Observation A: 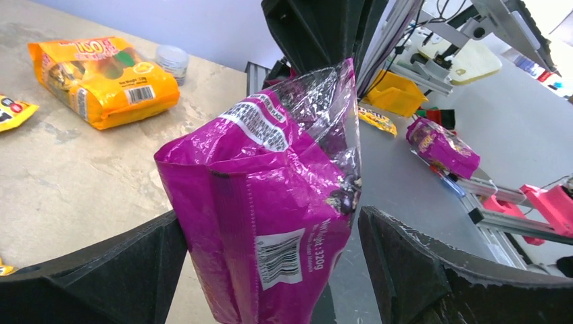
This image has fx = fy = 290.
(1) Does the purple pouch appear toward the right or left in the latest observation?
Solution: right
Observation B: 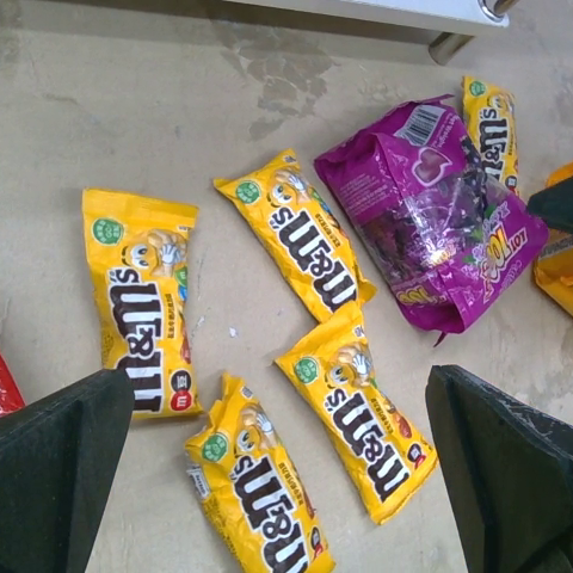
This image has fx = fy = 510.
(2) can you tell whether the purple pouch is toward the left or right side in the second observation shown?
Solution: right
